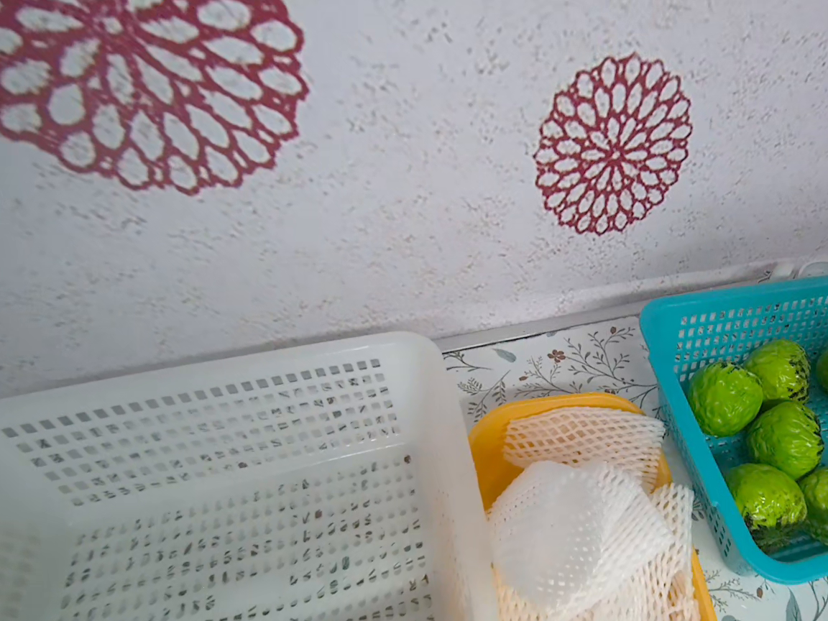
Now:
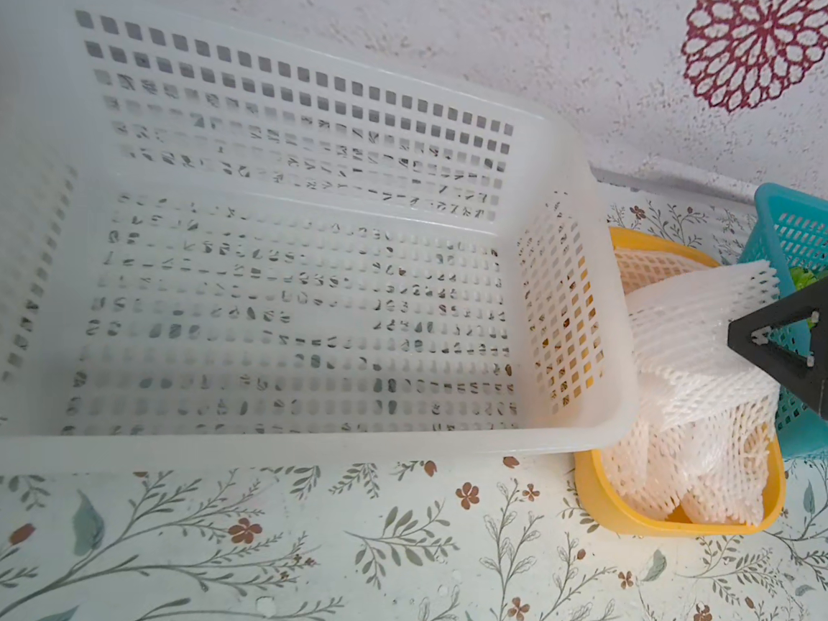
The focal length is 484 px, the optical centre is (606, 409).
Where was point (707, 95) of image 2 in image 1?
[591, 228]
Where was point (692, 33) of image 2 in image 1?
[547, 192]
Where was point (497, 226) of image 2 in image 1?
[404, 435]
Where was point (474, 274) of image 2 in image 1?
[386, 491]
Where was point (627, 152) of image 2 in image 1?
[539, 301]
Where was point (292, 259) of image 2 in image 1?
[219, 540]
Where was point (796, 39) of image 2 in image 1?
[651, 153]
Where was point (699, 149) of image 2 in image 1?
[609, 270]
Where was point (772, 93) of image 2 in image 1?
[654, 200]
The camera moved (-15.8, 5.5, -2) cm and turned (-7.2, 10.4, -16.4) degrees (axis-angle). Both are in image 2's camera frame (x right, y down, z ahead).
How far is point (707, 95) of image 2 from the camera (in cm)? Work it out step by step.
In image 1: (591, 228)
Lens distortion: small, but non-square pixels can throw off triangulation
Depth by eye ~ 52.4 cm
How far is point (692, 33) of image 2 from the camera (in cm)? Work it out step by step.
In image 1: (547, 192)
Lens distortion: small, but non-square pixels can throw off triangulation
Depth by eye ~ 46.5 cm
